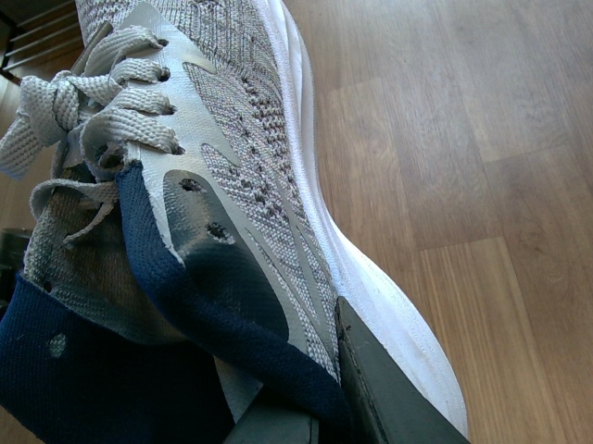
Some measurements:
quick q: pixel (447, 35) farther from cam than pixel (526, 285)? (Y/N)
Y
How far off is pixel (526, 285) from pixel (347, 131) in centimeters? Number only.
35.1
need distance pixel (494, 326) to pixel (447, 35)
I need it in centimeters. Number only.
48.1
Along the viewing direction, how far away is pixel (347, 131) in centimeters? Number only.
62.5
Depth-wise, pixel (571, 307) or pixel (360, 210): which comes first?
pixel (571, 307)
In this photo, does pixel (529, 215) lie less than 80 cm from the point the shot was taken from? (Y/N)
Y
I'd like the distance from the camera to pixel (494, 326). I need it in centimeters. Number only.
45.7
